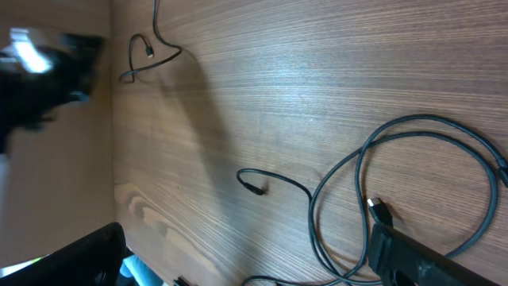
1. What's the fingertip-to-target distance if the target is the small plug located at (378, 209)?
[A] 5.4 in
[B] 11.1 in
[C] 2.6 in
B
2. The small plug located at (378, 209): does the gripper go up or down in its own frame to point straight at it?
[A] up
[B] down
B
